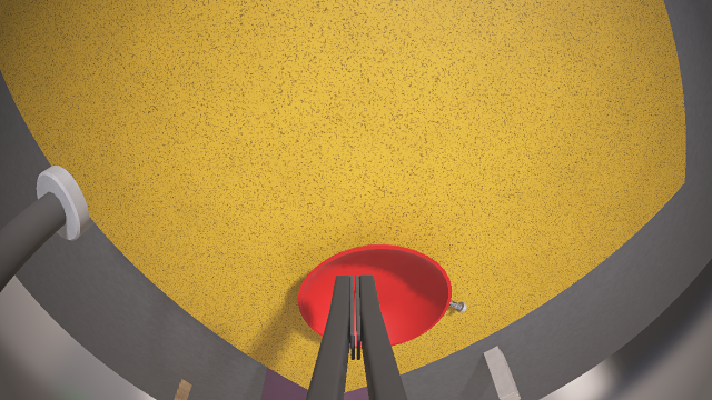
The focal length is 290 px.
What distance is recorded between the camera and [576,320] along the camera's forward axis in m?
1.879

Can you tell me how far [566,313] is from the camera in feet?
5.920

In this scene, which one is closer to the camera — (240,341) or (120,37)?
(120,37)

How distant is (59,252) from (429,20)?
2.913 metres

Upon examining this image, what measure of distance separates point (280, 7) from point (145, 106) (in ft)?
0.434

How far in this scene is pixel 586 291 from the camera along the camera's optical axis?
1.696m

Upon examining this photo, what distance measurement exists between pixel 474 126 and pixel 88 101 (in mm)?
333

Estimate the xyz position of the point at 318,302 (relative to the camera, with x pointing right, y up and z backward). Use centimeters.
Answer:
(-3.4, -9.5, -25.2)

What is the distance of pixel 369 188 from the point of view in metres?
0.217

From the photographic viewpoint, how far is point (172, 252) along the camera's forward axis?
9.65 inches

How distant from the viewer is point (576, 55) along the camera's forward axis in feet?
0.535

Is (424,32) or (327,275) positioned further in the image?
(327,275)

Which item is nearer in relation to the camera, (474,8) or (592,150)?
(474,8)

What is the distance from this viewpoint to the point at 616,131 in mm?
191

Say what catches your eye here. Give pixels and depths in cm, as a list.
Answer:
- bolt (458, 306): 27.2 cm
- bowl (397, 286): 25.9 cm

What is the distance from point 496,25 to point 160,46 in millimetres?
244

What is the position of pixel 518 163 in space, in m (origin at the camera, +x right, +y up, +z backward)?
(0.133, 0.030, -0.208)

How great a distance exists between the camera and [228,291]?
0.880 feet
